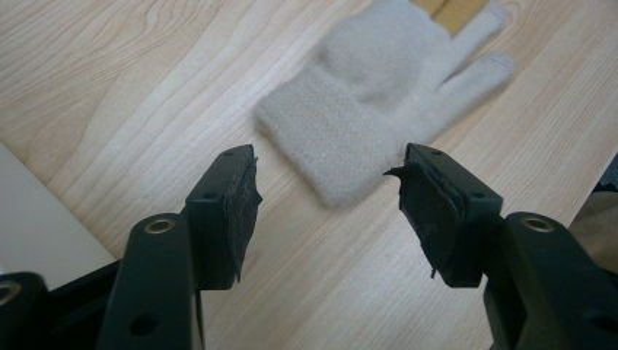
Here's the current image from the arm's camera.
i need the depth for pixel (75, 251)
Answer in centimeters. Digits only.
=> 15.1
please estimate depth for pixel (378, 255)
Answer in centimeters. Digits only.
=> 17.3
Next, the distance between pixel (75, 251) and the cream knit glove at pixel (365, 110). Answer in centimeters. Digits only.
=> 16.5
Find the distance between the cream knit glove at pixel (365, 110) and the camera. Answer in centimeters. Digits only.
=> 17.9
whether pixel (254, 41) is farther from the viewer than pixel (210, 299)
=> Yes
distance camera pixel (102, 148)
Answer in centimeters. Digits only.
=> 17.3
